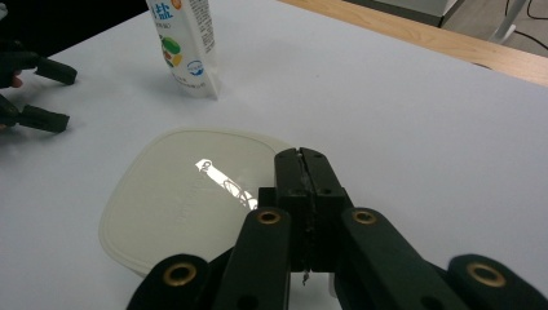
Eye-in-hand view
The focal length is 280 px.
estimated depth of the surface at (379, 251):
2.3 inches
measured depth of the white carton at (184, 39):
11.0 inches
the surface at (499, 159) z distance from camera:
10.0 inches
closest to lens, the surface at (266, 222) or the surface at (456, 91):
The surface at (266, 222)
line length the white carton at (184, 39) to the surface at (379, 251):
11.1 inches
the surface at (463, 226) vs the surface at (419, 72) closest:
The surface at (463, 226)
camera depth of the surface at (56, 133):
12.6 inches
